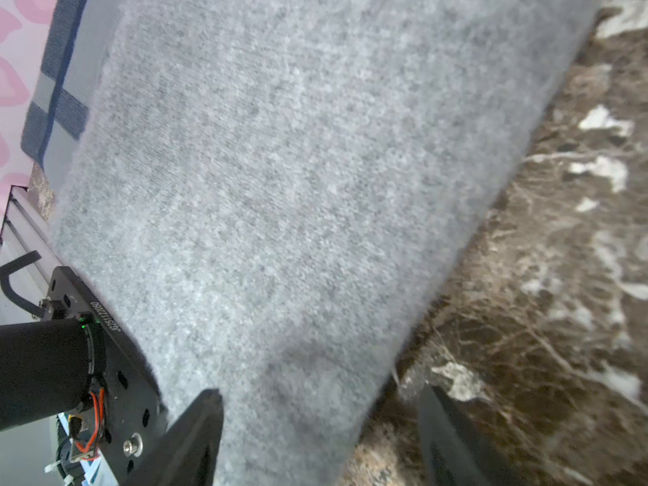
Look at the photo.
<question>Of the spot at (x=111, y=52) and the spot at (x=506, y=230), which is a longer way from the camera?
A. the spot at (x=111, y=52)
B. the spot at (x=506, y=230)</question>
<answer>A.</answer>
